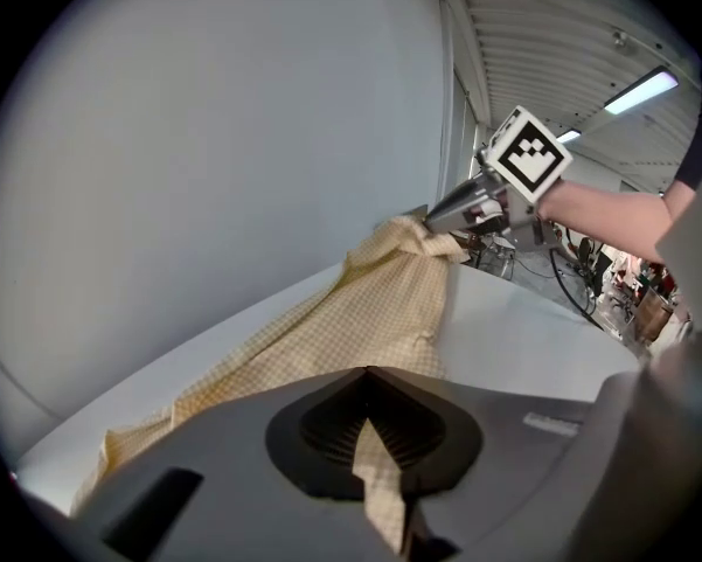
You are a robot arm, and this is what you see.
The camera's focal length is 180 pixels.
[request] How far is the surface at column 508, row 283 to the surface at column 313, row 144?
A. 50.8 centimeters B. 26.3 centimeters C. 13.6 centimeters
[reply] A
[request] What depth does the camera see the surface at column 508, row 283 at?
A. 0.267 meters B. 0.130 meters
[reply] A
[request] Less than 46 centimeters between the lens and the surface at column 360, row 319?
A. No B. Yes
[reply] B
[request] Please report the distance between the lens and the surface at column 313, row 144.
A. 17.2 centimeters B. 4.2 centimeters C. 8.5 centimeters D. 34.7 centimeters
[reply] D
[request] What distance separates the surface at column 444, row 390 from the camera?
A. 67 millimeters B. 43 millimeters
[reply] A
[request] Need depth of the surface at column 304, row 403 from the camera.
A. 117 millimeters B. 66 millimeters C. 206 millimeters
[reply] B
